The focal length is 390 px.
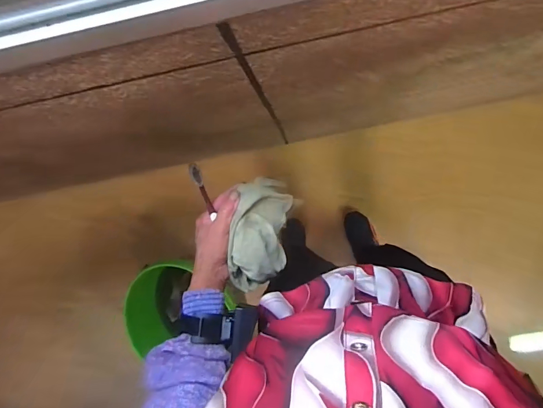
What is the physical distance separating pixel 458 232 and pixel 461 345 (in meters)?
1.091

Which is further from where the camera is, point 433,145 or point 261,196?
point 433,145

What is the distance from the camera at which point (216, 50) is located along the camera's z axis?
12.75 inches

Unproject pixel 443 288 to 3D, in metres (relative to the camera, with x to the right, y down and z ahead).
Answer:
(0.200, 0.098, 0.456)

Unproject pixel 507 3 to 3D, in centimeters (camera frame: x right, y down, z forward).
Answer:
(20.8, -17.6, 34.4)

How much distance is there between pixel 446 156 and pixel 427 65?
2.687 ft

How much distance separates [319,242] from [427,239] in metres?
0.367

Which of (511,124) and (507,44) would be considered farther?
(511,124)

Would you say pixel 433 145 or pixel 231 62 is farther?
pixel 433 145

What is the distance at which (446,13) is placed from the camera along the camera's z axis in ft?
1.120

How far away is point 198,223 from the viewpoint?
519mm

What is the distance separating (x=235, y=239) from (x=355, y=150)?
96.3 centimetres

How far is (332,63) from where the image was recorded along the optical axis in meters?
0.425

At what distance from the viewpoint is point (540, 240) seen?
1.219m

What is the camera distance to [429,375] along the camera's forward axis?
0.262 metres

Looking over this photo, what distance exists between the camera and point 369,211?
54.93 inches

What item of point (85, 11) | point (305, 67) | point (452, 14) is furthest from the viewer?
point (305, 67)

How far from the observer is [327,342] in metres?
0.307

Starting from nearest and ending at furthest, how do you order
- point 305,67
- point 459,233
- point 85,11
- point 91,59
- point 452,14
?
point 85,11 → point 91,59 → point 452,14 → point 305,67 → point 459,233

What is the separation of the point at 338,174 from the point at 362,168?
0.087m

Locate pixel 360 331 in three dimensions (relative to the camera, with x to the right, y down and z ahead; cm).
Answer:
(7.4, 10.5, 32.3)

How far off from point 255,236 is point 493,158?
1028mm

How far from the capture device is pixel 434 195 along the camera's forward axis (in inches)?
51.38
